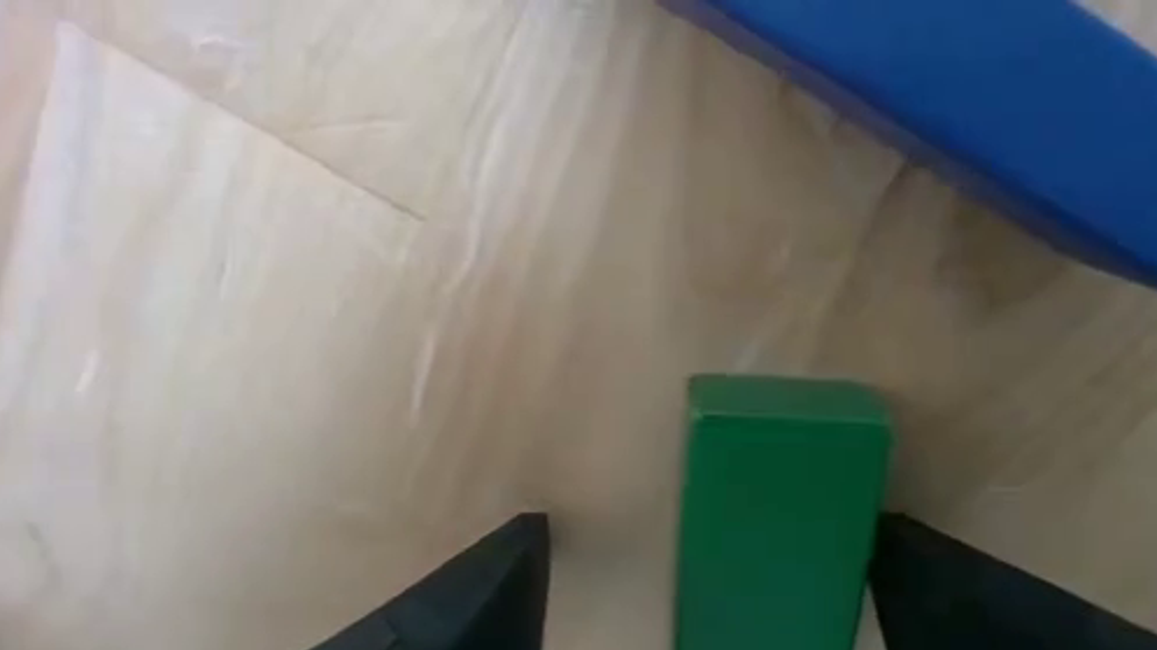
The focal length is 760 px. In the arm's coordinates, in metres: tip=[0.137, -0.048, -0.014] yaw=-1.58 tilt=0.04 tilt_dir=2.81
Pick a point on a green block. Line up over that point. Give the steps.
Green block: pixel (776, 560)
Spot straight below the gripper: (704, 559)
Error right in the picture ≈ 0.008 m
Error up in the picture ≈ 0.009 m
Picture right, in the arm's axes = (cos(yaw), sin(yaw)) = (cos(-1.58), sin(-1.58)) = (-0.009, -1.000)
Picture up, in the arm's axes = (-sin(yaw), cos(yaw)) = (1.000, -0.009)
Move = error right × picture right + error up × picture up = 0.008 × (-0.009, -1.000) + 0.009 × (1.000, -0.009) = (0.009, -0.008) m
New position = tip + move = (0.137, -0.048) + (0.009, -0.008) = (0.146, -0.056) m
Length of the move = √(0.009² + (-0.008)²) = 0.012 m
Already lined up (within 0.02 m)? 0.012 < 0.02, so yes
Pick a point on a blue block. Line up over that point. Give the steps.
Blue block: pixel (1002, 106)
Spot straight below the gripper: (704, 559)
Error right in the picture ≈ 0.022 m
Error up in the picture ≈ 0.060 m
Picture right, in the arm's axes = (cos(yaw), sin(yaw)) = (cos(-1.58), sin(-1.58)) = (-0.009, -1.000)
Picture up, in the arm's axes = (-sin(yaw), cos(yaw)) = (1.000, -0.009)
Move = error right × picture right + error up × picture up = 0.022 × (-0.009, -1.000) + 0.060 × (1.000, -0.009) = (0.060, -0.023) m
New position = tip + move = (0.137, -0.048) + (0.060, -0.023) = (0.197, -0.071) m
Length of the move = √(0.060² + (-0.023)²) = 0.064 m
Already lined up (within 0.02 m)? 0.064 ≥ 0.02, so no
